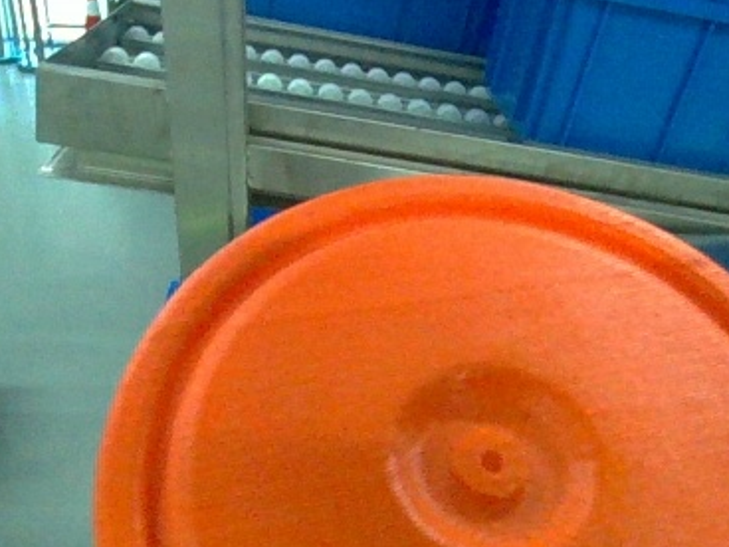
Estimate depth: the orange disc at (506, 514).
Answer:
72 millimeters
Judging by depth only, is pixel (662, 113) nearer to the viewer than pixel (353, 480)?
Answer:
No
Determine whether pixel (575, 427) is positioned at a distance of less than 100 millimeters from the camera.
Answer:
Yes
Camera-wise, pixel (109, 151) or pixel (189, 437), which is closer?
Answer:
Pixel (189, 437)
Estimate, in the real 3D scene, the distance from pixel (547, 108) to the orange disc at (506, 514).
Answer:
796 millimeters
Depth reading at pixel (547, 108)?
Answer:
827 millimeters
